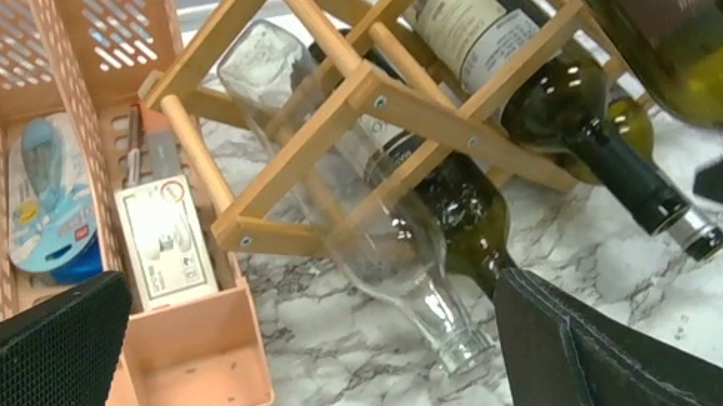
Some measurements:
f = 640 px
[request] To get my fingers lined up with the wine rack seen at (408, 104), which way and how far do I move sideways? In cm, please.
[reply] 4.2 centimetres to the right
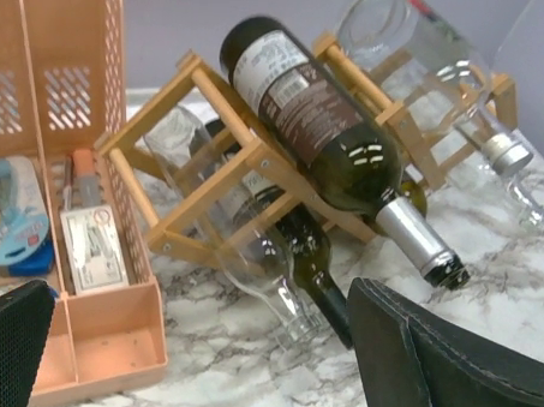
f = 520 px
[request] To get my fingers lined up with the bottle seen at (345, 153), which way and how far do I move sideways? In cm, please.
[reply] 10.2 centimetres to the right
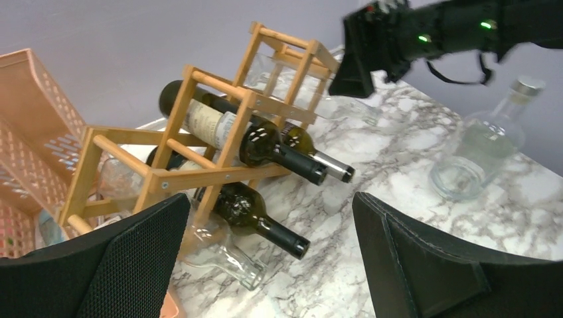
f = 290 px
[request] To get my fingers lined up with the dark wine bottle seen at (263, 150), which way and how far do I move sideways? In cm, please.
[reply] 2.0 centimetres to the left
